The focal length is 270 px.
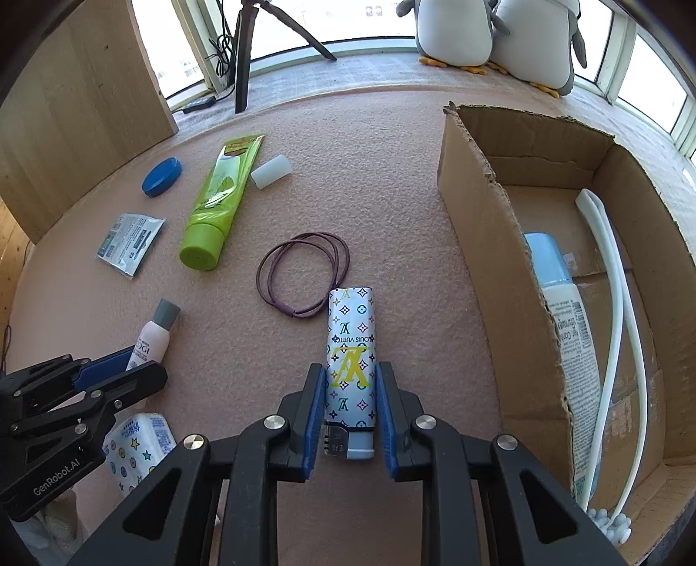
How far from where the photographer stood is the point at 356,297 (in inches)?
5.13

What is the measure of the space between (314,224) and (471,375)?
0.417ft

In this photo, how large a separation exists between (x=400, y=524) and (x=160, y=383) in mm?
152

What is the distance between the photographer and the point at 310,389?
9.9 cm

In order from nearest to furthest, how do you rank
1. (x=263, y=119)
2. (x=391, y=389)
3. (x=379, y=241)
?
(x=391, y=389), (x=379, y=241), (x=263, y=119)

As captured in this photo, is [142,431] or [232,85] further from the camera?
[232,85]

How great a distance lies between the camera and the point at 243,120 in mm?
239

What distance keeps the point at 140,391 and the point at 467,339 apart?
179 millimetres

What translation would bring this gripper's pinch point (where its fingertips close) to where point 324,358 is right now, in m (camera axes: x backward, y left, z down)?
(-0.003, 0.013, -0.008)

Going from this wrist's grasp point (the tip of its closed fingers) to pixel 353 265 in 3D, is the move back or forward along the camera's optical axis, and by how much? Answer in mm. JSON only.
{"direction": "forward", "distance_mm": 21}

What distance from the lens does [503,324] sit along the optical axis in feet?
0.334

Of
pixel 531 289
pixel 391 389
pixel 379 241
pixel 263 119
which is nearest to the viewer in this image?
pixel 531 289

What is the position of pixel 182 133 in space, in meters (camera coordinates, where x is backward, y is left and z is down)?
(-0.265, 0.232, -0.235)

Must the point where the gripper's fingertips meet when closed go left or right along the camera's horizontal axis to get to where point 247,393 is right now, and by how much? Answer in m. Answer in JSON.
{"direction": "left", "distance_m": 0.055}

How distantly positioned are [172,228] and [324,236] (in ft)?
0.454

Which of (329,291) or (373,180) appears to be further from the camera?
(373,180)

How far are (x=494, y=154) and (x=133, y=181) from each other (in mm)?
393

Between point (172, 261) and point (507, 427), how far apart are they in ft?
0.782

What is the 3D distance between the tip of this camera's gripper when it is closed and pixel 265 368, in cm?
4.5

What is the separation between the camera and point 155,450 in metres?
0.099

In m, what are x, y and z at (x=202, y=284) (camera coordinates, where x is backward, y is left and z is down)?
(-0.158, 0.096, -0.011)

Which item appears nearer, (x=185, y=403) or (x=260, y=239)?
(x=185, y=403)

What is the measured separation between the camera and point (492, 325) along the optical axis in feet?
0.377

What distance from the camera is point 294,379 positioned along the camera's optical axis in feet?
0.427

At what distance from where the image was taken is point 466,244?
13.4 centimetres

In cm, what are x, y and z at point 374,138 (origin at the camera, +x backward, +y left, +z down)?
(-19.4, -2.1, -13.6)

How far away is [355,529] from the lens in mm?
98
